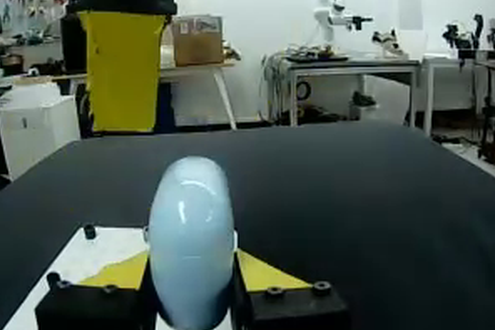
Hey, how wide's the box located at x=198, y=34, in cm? Around 33.2 centimeters.
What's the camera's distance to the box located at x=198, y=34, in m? Around 2.451 meters.
